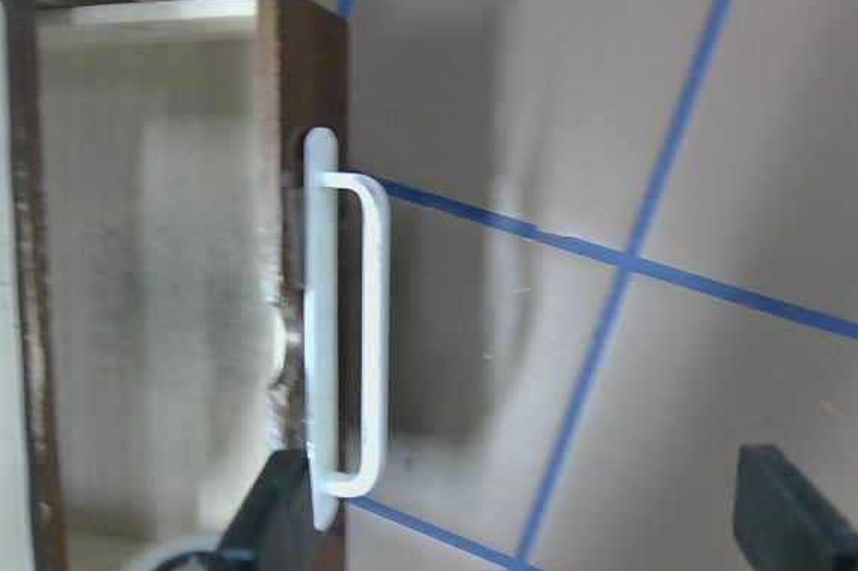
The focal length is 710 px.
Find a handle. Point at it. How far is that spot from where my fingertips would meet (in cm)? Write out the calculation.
Where the fingertips would meet: at (521, 463), depth ~ 15.9 cm
Handle: at (332, 484), depth ~ 36.4 cm
Ahead = object depth - fingertip depth = 36.4 - 15.9 = 20.5 cm
Right of the fingertips ~ -8.2 cm
Down from the fingertips ~ 6.0 cm
Total distance = sqrt(ahead**2 + right**2 + down**2) = sqrt(20.5**2 + (-8.2)**2 + 6.0**2) = 22.9 cm
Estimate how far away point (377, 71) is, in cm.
48.0
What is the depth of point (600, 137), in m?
0.45
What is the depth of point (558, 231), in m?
0.46
